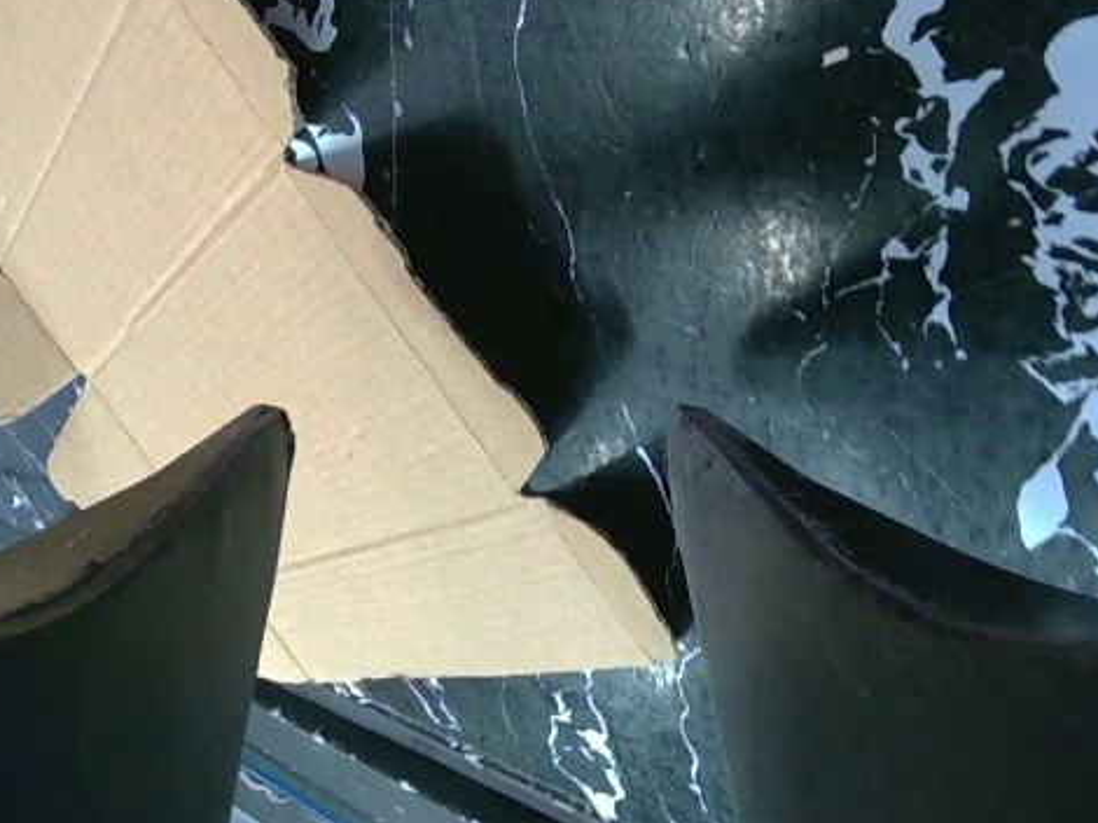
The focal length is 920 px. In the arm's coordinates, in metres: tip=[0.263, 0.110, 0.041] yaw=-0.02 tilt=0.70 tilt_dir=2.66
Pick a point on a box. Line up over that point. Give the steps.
Box: pixel (50, 188)
Going straight down, the gripper lands at: (589, 339)
Offset right in the image ≈ -0.181 m
Offset up in the image ≈ -0.017 m, ignoring height (the point only appears above the landing spot because of the viewpoint)
Image right, in the arm's axes = (cos(yaw), sin(yaw)) = (cos(-0.02), sin(-0.02)) = (1.000, -0.020)
Image up, in the arm's axes = (-sin(yaw), cos(yaw)) = (0.020, 1.000)
Move = offset right × image right + offset up × image up = -0.181 × (1.000, -0.020) + (-0.017) × (0.020, 1.000) = (-0.181, -0.013) m
New position = tip + move = (0.263, 0.110) + (-0.181, -0.013) = (0.082, 0.097) m
Length of the move = √((-0.181)² + (-0.013)²) = 0.181 m
Lined up already (within 0.02 m)? 0.181 ≥ 0.02, so no
